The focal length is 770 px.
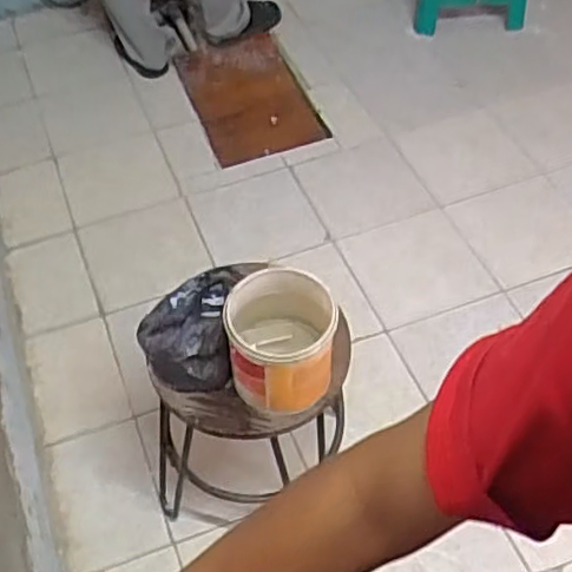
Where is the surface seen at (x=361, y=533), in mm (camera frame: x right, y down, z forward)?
(46, 151, 469)

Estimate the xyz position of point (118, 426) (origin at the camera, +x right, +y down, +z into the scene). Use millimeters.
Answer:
(-348, 292, 1573)

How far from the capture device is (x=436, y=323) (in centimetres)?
179.4

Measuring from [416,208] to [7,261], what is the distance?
105.2 centimetres

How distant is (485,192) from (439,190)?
0.122 metres

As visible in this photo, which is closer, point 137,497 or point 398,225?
point 137,497

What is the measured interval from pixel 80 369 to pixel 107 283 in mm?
358

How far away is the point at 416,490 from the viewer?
458mm

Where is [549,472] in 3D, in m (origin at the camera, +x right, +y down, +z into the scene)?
(0.120, 0.085, 0.360)

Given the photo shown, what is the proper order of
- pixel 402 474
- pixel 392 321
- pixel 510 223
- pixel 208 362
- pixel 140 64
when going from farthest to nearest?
pixel 140 64 → pixel 510 223 → pixel 392 321 → pixel 208 362 → pixel 402 474

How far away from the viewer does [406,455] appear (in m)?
0.451

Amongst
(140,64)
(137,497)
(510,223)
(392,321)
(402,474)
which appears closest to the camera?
(402,474)

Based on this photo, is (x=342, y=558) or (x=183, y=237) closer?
(x=342, y=558)

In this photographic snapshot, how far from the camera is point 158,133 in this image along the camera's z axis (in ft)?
7.206

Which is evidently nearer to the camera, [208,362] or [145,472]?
[208,362]

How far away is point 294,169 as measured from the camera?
6.979 ft

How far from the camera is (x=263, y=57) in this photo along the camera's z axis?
2750 millimetres

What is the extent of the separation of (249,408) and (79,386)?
29.15 inches

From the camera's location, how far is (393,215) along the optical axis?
1984mm

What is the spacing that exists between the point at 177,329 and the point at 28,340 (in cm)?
78.7

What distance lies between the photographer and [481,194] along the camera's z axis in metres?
2.065

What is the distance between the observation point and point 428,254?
6.282ft

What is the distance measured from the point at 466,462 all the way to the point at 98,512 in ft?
4.113
